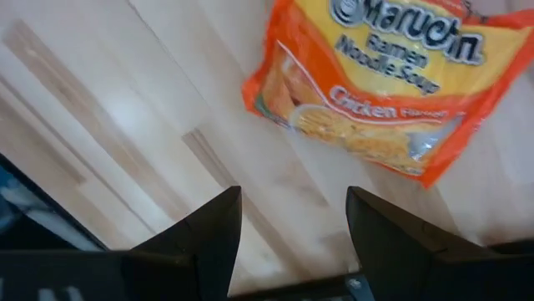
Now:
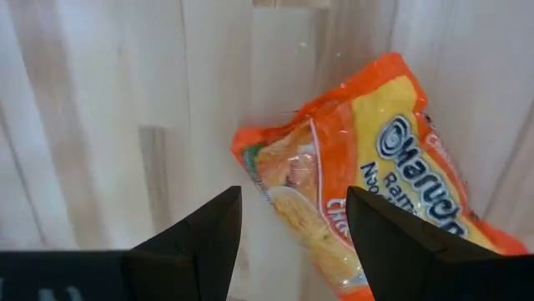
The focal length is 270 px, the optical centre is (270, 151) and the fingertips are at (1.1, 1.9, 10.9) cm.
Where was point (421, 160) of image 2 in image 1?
[390, 5]
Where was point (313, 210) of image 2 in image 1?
[325, 110]
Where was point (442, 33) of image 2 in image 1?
out of view
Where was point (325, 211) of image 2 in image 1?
[334, 103]
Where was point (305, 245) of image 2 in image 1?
[347, 147]
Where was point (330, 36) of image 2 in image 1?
out of view
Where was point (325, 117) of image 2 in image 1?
[285, 29]
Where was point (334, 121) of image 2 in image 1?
[291, 27]
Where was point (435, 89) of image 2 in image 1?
out of view
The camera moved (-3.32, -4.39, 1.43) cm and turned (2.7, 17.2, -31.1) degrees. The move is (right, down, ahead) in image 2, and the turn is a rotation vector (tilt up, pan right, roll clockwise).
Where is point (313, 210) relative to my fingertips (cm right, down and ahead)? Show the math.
Same point in image 1: (325, 110)
Lens distortion: small
Without the rotation = (325, 110) rotated by (-2.7, -17.2, 31.1) degrees = (256, 135)
Shift in y = 135 - 210 = -75 px
Pixels from centre = 135 - 151 = -16 px
Depth = (focal length × move down - pixels from centre × move ahead) / shift = (270 × (-4.39) - (-16) × 1.43) / (-75) = (-1185.3 - (-22.88)) / (-75) = -1162.42 / (-75) = 15.5 cm
Right of the camera = (x - centre x) × depth / focal length = (313 - 270) × 15.5 / 270 = 2.5 cm
Down from the camera = (y - centre y) × depth / focal length = (210 - 151) × 15.5 / 270 = 3.4 cm
Offset = (right, down, depth) - fingertips = (2.5, 3.4, 15.5) - (1.1, 1.9, 10.9) = (1.4, 1.5, 4.6) cm
Between the fingers? no
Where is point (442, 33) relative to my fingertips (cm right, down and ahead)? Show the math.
Same point in image 1: out of view, so can't triangulate
Depth ≈ 14.1 cm
Right of the camera = (x - centre x) × depth / focal length = (442 - 270) × 14.1 / 270 = 9.0 cm
Down from the camera = (y - centre y) × depth / focal length = (33 - 151) × 14.1 / 270 = -6.2 cm
Offset = (right, down, depth) - fingertips = (9.0, -6.2, 14.1) - (1.1, 1.9, 10.9) = (7.9, -8.1, 3.2) cm
Between the fingers? no
